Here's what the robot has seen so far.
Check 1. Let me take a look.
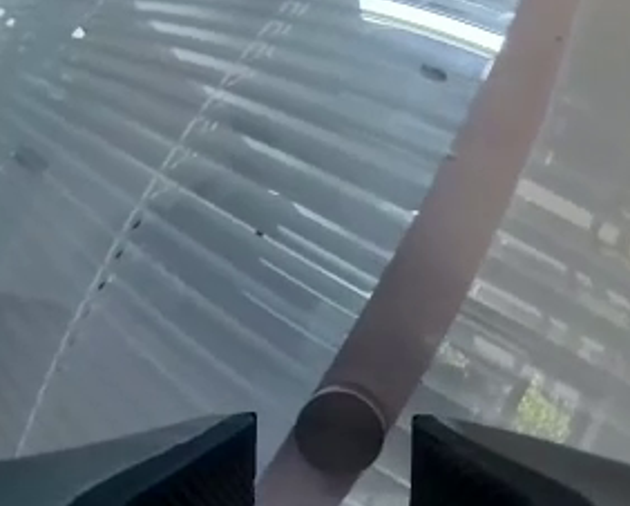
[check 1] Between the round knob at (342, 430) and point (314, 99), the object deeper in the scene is point (314, 99).
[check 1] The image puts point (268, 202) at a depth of 18 centimeters.
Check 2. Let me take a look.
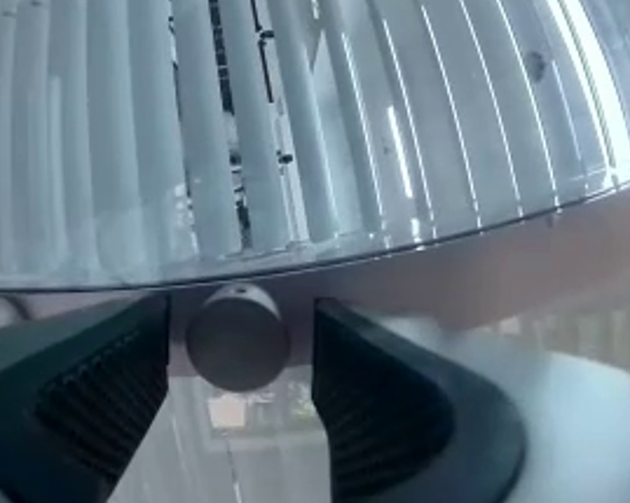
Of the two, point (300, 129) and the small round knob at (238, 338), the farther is point (300, 129).
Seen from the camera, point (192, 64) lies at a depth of 12 centimeters.
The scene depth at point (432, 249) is 12 centimeters.
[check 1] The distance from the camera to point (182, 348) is 17 centimeters.
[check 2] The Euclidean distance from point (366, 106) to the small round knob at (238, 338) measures 10 centimeters.
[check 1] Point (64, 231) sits 21 centimeters from the camera.
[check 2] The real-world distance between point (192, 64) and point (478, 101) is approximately 12 centimeters.
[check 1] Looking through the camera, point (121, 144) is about 21 centimeters away.
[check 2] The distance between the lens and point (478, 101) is 14 centimeters.
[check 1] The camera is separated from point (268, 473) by 11 centimeters.
